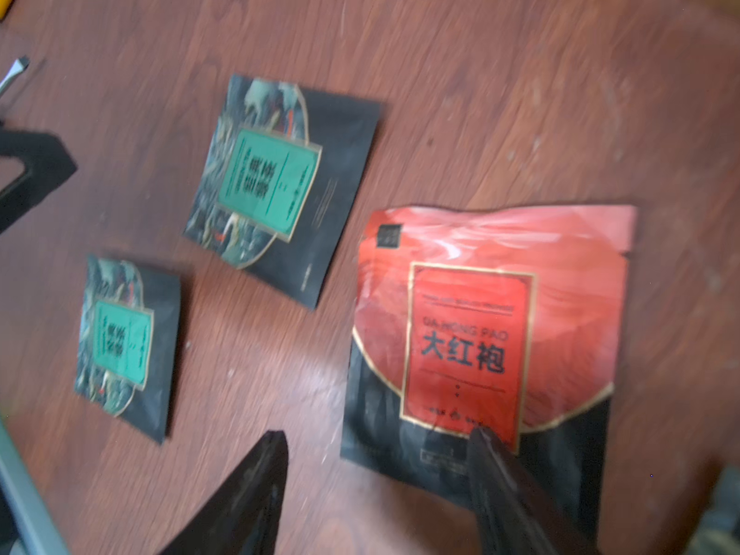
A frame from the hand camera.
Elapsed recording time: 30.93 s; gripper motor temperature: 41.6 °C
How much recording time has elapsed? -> The elapsed recording time is 30.93 s.
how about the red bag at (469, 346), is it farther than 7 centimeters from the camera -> yes
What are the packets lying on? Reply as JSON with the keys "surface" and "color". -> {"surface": "wood-grain tabletop or floor", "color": "reddish brown"}
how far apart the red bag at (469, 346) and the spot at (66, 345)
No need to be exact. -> about 25 centimeters
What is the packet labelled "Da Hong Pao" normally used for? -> It is used to hold tea and keep it fresh until it is brewed.
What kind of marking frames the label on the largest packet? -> A thin gold-colored rectangular border
